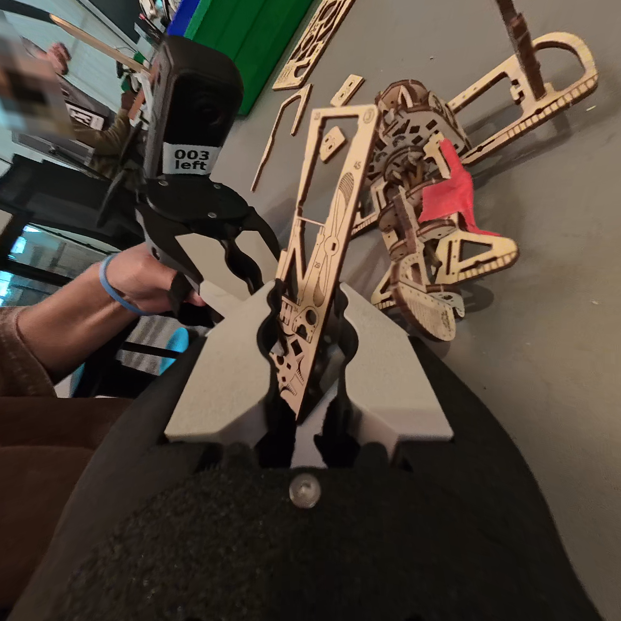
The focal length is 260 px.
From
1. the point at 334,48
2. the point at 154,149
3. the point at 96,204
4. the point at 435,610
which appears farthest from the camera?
the point at 96,204

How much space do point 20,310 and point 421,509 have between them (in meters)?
0.434

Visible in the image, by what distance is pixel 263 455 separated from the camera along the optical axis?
0.165 meters

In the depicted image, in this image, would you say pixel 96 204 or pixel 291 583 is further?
pixel 96 204

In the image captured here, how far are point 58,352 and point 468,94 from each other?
1.419 ft

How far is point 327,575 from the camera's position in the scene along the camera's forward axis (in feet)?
0.131

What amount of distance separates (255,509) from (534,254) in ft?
0.442

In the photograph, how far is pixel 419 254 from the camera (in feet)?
0.340

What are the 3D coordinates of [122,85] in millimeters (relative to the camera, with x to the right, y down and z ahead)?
(-1299, -1551, 1797)

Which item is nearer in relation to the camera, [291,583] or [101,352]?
[291,583]

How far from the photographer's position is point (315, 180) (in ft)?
0.764

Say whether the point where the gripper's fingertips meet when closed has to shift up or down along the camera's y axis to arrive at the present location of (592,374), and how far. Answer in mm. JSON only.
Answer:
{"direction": "down", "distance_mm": 37}

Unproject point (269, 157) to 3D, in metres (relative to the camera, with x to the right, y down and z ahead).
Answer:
(-0.049, -0.183, 0.312)

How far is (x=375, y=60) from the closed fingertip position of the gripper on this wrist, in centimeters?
22.6

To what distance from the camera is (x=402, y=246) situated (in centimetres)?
11.2

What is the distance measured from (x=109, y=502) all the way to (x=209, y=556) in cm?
2.6

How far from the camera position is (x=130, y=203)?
51.00 inches

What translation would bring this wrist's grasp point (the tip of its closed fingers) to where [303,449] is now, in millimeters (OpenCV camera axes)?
(-3, 97, 1)

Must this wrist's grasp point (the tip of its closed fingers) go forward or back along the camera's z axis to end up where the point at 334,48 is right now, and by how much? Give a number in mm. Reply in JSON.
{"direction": "forward", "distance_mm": 135}

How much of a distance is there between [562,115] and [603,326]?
9.9cm

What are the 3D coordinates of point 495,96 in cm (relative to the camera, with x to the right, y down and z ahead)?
(10.1, -11.7, 14.2)

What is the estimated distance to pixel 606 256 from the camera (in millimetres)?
94

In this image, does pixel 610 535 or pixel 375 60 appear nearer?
pixel 610 535

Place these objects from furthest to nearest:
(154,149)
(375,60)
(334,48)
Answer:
(334,48)
(375,60)
(154,149)

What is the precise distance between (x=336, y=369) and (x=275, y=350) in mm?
40

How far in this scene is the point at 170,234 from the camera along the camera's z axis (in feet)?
0.549

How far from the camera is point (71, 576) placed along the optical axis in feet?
0.139
